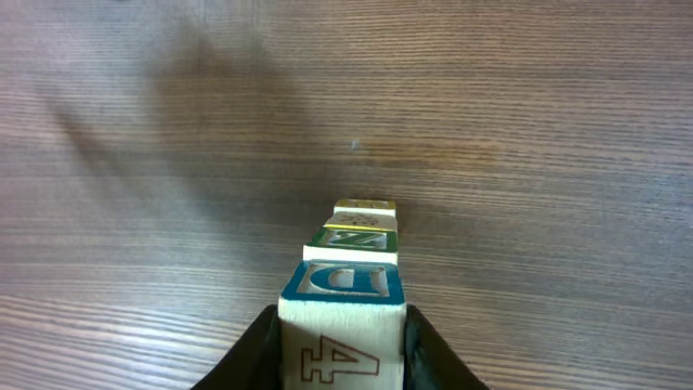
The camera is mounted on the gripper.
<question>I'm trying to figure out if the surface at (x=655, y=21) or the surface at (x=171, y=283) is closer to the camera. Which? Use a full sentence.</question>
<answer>Looking at the surface at (x=655, y=21) and the surface at (x=171, y=283), the camera sits closer to the surface at (x=655, y=21).</answer>
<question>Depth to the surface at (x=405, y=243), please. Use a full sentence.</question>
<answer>The distance from the camera to the surface at (x=405, y=243) comes out to 22.8 cm.</answer>
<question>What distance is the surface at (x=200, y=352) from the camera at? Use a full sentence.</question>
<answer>In camera coordinates, the surface at (x=200, y=352) has a depth of 25.8 cm.</answer>
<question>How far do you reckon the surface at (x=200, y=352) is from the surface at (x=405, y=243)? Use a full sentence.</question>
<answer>The 3D distance between the surface at (x=200, y=352) and the surface at (x=405, y=243) comes to 17.2 cm.</answer>
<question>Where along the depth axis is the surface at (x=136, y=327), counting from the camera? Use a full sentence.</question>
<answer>The distance from the camera to the surface at (x=136, y=327) comes out to 26.3 cm.</answer>
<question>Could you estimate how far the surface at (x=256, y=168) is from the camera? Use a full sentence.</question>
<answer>Seen from the camera, the surface at (x=256, y=168) lies at a depth of 23.5 cm.</answer>
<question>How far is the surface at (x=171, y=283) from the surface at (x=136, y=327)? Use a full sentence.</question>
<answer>The distance of the surface at (x=171, y=283) from the surface at (x=136, y=327) is about 4.8 cm.</answer>
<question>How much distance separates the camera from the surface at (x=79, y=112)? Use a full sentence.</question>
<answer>From the lens, the surface at (x=79, y=112) is about 24.7 cm away.</answer>
